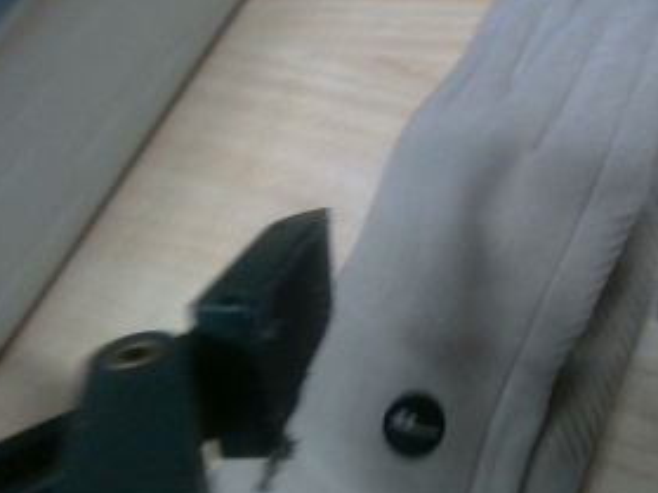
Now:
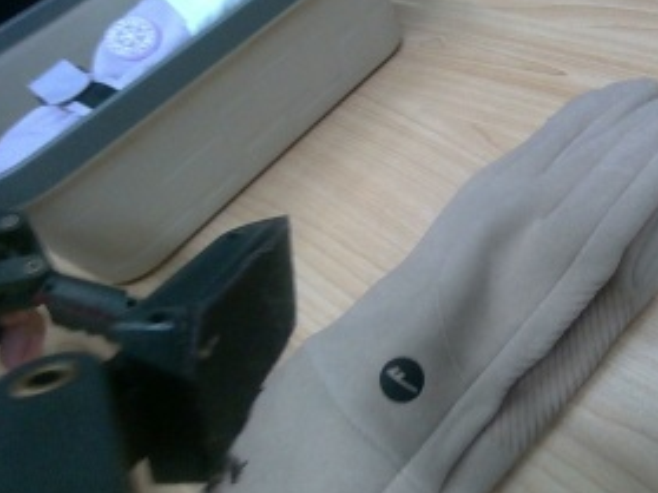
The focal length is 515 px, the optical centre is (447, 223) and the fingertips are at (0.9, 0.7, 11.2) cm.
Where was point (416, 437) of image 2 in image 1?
out of view
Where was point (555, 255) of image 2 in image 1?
[565, 194]
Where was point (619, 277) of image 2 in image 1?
[647, 200]
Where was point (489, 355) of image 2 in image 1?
[513, 349]
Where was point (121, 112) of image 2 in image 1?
out of view
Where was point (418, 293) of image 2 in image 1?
[396, 295]
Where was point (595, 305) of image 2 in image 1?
[623, 243]
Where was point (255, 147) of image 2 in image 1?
[98, 152]
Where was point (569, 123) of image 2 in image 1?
[516, 20]
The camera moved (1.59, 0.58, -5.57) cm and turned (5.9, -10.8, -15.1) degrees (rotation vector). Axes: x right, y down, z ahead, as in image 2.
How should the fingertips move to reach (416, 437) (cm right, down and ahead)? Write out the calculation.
Same point in image 1: out of view, so can't triangulate
Depth ≈ 16.2 cm
Right of the camera = (x − centre x) × depth ÷ focal length = (416 − 447) × 16.2 ÷ 515 = -1.0 cm
Down from the camera = (y − centre y) × depth ÷ focal length = (437 − 223) × 16.2 ÷ 515 = 6.7 cm
From the fingertips = (right, down, depth) − fingertips = (-1.0, 6.7, 16.2) − (0.9, 0.7, 11.2) = (-1.9, 6.0, 5.0) cm
Between the fingers? no
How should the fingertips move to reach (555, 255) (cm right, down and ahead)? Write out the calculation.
Same point in image 1: (565, 194)
Lens distortion: small
Without the rotation = (565, 194) rotated by (-5.9, 10.8, 15.1) degrees = (669, 294)
Parallax in x = 669 − 555 = 114 px
Pixels from centre = 669 − 447 = 222 px
Depth = (focal length × move right − pixels from centre × move ahead) ÷ parallax = (515 × 1.59 − 222 × (-5.57)) ÷ 114 = (818.85 − (-1236.54)) ÷ 114 = 2055.39 ÷ 114 = 18.0 cm
Right of the camera = (x − centre x) × depth ÷ focal length = (555 − 447) × 18.0 ÷ 515 = 3.8 cm
Down from the camera = (y − centre y) × depth ÷ focal length = (255 − 223) × 18.0 ÷ 515 = 1.1 cm
From the fingertips = (right, down, depth) − fingertips = (3.8, 1.1, 18.0) − (0.9, 0.7, 11.2) = (2.9, 0.4, 6.8) cm
Between the fingers? no
